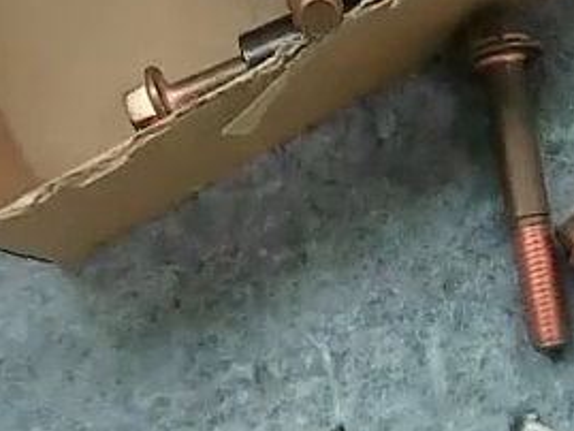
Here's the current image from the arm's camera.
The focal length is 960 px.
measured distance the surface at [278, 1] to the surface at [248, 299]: 7 cm
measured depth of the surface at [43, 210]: 20 cm
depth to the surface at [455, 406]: 21 cm
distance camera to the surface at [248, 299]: 23 cm
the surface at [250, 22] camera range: 24 cm
